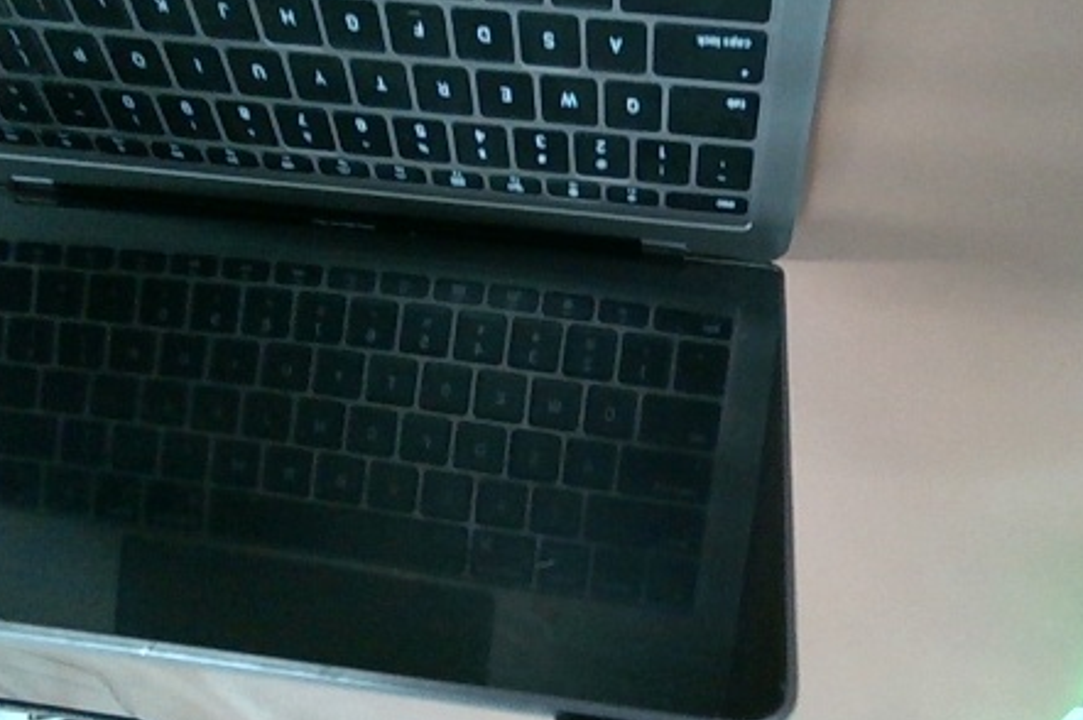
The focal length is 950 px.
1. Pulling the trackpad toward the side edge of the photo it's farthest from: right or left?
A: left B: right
B
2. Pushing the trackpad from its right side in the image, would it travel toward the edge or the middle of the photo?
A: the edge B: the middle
A
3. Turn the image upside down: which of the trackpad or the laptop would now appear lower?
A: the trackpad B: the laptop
B
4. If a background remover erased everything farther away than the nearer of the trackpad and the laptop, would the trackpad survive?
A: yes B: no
A
